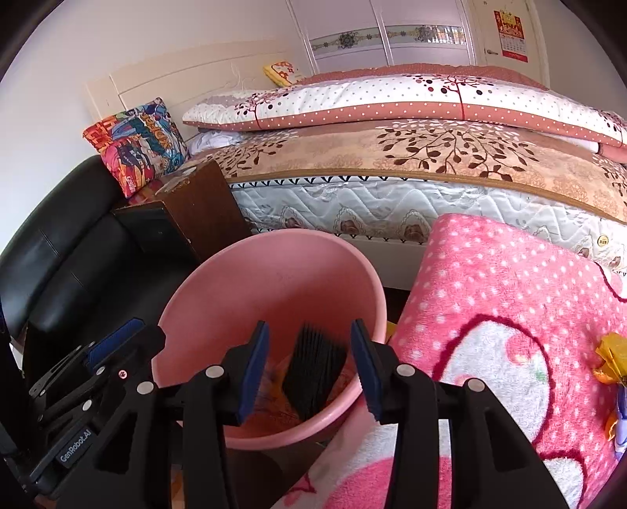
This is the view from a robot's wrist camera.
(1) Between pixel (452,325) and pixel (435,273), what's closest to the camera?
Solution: pixel (452,325)
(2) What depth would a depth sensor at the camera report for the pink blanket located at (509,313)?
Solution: about 15.2 centimeters
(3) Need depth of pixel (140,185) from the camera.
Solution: about 65.3 centimeters
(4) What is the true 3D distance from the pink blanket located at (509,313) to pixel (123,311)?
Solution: about 79.1 centimeters
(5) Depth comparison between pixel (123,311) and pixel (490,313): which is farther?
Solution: pixel (123,311)
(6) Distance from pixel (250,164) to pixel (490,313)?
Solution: about 60.6 centimeters
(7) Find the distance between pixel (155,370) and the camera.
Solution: about 17.0 centimeters
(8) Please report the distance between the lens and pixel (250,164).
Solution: about 58.1 centimeters
